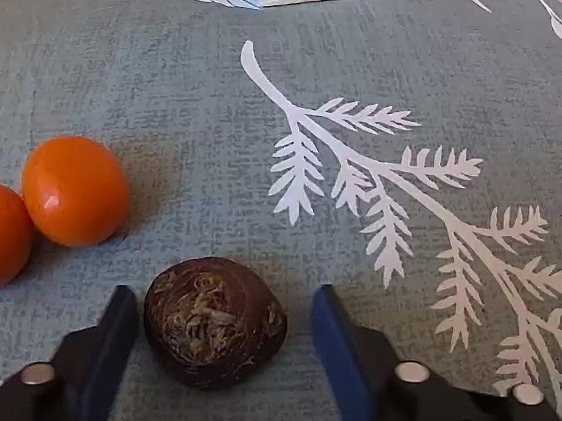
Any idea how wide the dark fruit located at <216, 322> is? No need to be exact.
4 cm, roughly.

